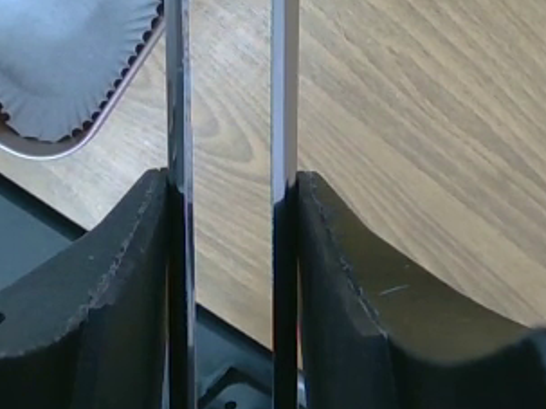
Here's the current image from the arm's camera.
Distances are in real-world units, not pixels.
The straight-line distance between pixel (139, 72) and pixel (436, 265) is 7 in.
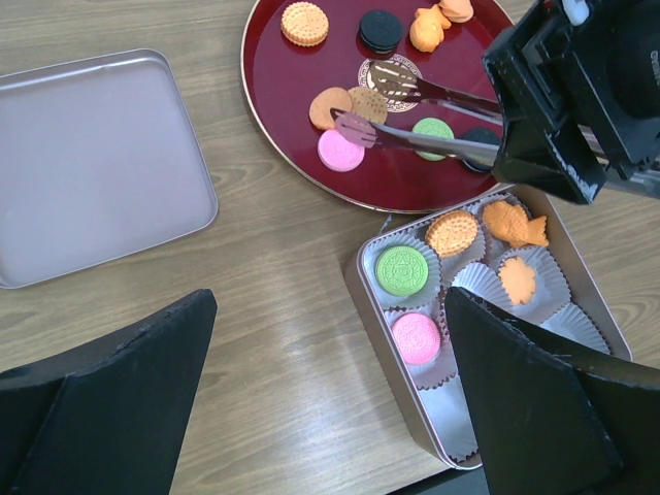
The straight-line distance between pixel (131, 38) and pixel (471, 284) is 15 in.
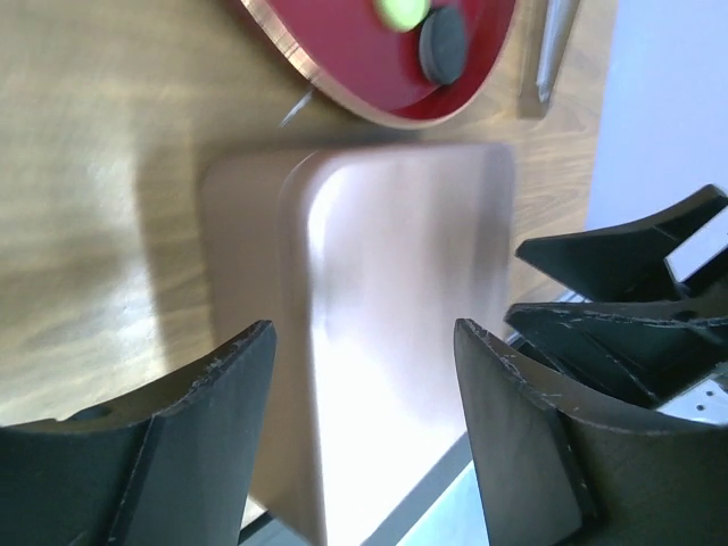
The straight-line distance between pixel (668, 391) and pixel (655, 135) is 25 in.
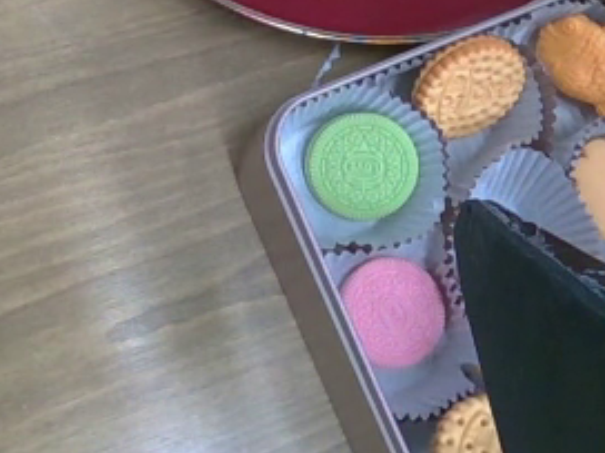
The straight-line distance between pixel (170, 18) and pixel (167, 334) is 5 in.
